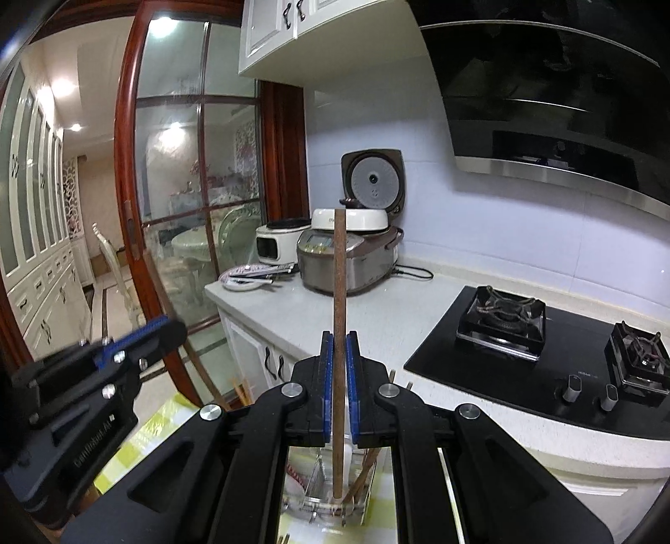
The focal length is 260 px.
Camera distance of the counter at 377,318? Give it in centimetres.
63.4 cm
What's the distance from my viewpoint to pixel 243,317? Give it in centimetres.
69.4 cm
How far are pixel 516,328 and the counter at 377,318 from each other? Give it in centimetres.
33.9 cm
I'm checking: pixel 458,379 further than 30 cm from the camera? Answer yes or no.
yes
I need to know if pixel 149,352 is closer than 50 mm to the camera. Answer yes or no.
no
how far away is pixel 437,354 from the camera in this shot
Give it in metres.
0.475 m
